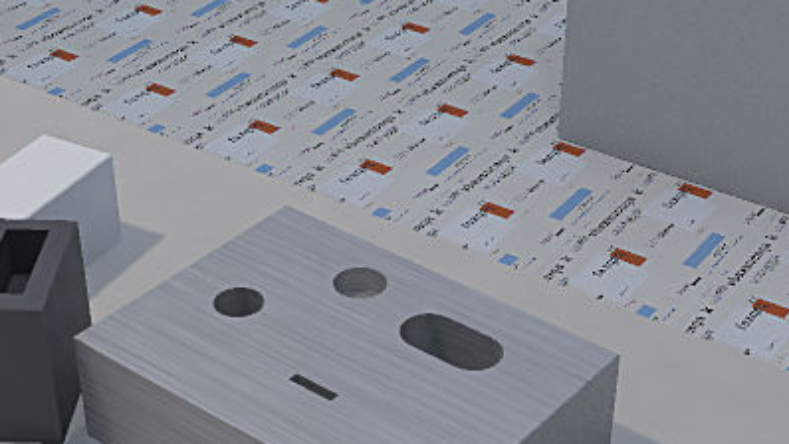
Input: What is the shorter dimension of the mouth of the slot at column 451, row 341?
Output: Roughly 0.9 inches
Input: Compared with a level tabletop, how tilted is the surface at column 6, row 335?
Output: Roughly 90°
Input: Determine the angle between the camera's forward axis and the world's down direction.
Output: Roughly 57°
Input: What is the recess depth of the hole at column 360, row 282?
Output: Roughly 0.4 inches
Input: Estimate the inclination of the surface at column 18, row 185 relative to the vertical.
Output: Roughly 90°
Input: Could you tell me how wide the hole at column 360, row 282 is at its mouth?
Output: Roughly 0.9 inches
